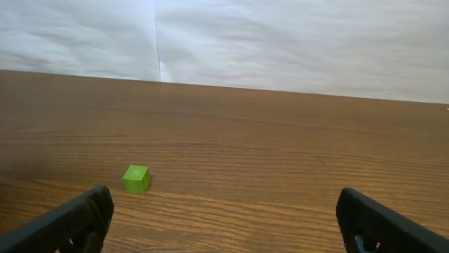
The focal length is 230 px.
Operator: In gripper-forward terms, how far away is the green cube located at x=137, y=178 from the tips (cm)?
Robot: 15.9 centimetres.
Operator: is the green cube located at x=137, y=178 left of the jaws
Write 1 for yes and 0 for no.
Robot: 1
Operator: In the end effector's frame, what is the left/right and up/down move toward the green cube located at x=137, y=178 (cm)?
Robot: Left: 11.7 centimetres / down: 12.6 centimetres.
